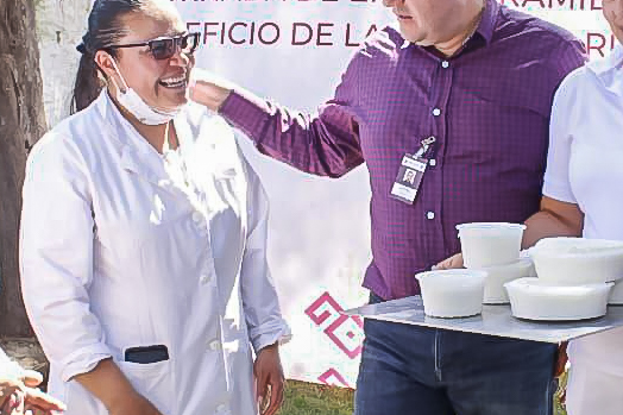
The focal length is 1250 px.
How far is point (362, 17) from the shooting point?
5.52 m

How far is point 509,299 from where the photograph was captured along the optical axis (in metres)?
2.39

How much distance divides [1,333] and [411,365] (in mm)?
5507

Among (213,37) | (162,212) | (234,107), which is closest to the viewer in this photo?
(162,212)

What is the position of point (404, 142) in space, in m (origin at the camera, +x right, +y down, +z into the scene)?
(0.23, -0.16, 3.08)

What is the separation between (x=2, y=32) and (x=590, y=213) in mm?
5344

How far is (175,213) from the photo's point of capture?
284 centimetres

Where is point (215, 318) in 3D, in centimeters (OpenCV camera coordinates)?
(-22, 26, 290)

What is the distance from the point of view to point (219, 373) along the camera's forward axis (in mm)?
2898

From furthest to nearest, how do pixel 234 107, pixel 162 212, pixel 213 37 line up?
pixel 213 37
pixel 234 107
pixel 162 212

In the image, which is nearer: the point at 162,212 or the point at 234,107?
the point at 162,212

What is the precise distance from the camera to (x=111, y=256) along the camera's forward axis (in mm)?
2811

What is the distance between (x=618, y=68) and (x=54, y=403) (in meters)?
1.41

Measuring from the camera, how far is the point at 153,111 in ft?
9.50

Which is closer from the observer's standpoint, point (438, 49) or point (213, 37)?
point (438, 49)

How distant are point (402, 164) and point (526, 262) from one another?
2.03 ft

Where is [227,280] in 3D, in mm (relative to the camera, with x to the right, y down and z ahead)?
(-198, 174, 3009)

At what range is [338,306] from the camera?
18.5ft

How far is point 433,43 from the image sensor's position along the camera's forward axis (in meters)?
3.07

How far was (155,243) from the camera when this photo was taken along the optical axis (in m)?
2.80

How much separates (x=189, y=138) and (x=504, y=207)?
77cm

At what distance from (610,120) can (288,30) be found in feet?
10.1
